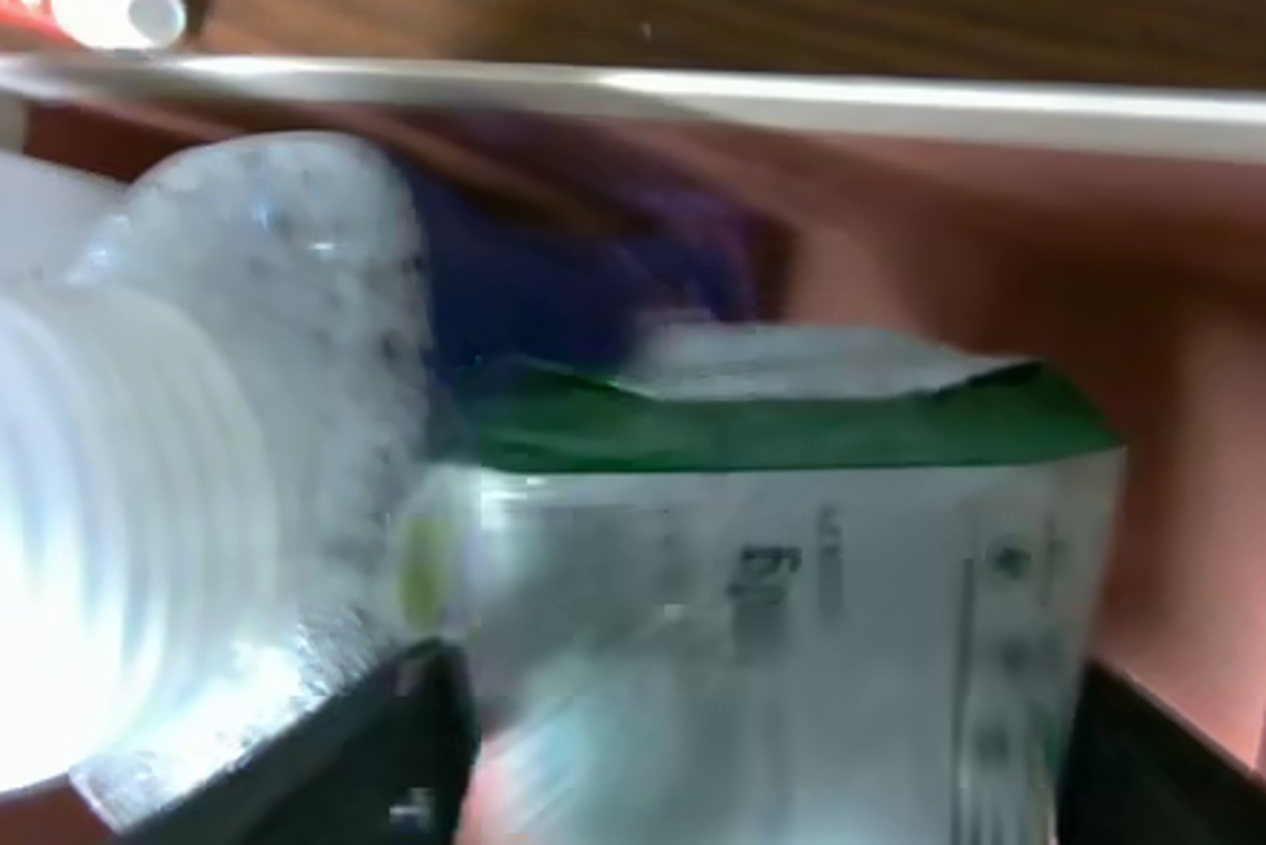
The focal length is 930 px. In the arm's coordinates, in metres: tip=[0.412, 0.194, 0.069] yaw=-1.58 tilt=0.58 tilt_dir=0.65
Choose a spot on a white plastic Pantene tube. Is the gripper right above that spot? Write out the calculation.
White plastic Pantene tube: pixel (58, 488)
Going straight down, the gripper lands at: (745, 723)
Error right in the picture ≈ -0.040 m
Error up in the picture ≈ 0.026 m
Picture right, in the arm's axes = (cos(yaw), sin(yaw)) = (cos(-1.58), sin(-1.58)) = (-0.009, -1.000)
Picture up, in the arm's axes = (-sin(yaw), cos(yaw)) = (1.000, -0.009)
Move = error right × picture right + error up × picture up = -0.040 × (-0.009, -1.000) + 0.026 × (1.000, -0.009) = (0.026, 0.040) m
New position = tip + move = (0.412, 0.194) + (0.026, 0.040) = (0.438, 0.234) m
Distance to move = √(0.026² + 0.040²) = 0.048 m
Lined up (within 0.02 m)? 0.048 ≥ 0.02, so no
